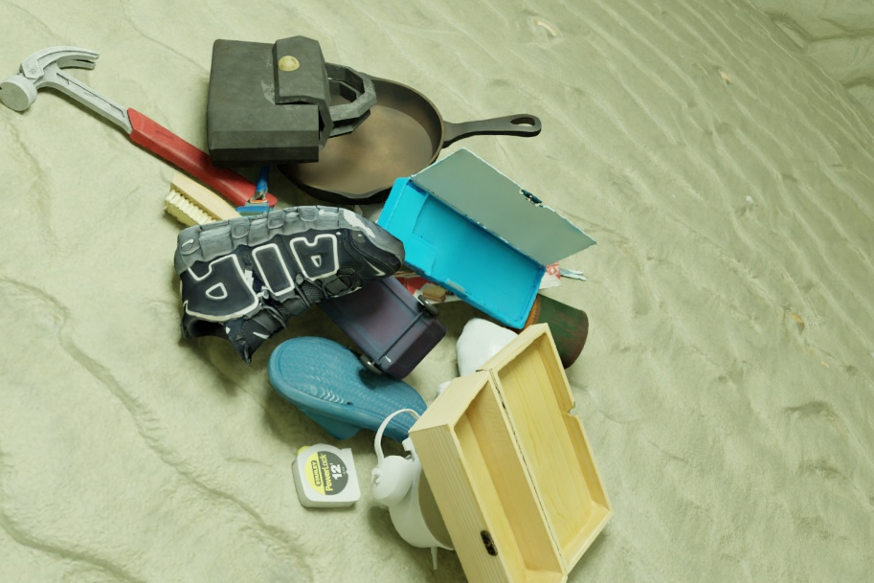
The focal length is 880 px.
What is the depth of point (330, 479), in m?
0.88
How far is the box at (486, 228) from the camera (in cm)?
104.8
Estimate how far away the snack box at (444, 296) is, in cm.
114.3
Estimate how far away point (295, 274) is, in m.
0.85
